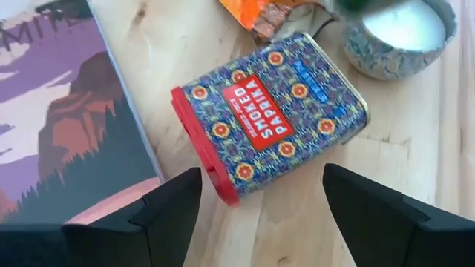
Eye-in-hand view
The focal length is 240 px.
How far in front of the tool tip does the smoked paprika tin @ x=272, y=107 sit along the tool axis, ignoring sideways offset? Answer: 0.7 inches
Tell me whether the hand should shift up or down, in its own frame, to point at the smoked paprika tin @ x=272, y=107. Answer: up
